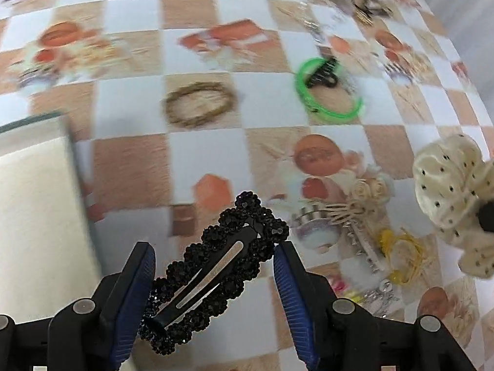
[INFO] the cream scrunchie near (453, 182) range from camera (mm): 129
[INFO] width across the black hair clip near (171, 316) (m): 0.027
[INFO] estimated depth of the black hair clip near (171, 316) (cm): 10.7
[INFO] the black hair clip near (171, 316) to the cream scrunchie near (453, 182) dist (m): 0.160
